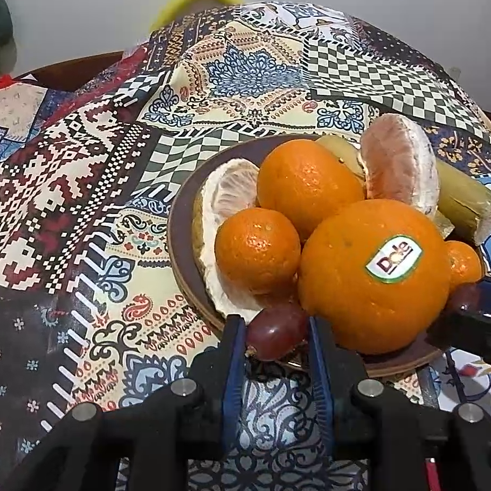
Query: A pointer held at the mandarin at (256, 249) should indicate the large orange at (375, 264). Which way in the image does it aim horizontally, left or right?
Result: right
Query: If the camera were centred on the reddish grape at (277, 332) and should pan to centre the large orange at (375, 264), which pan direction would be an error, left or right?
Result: left
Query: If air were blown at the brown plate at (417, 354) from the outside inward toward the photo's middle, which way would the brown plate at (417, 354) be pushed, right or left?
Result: left
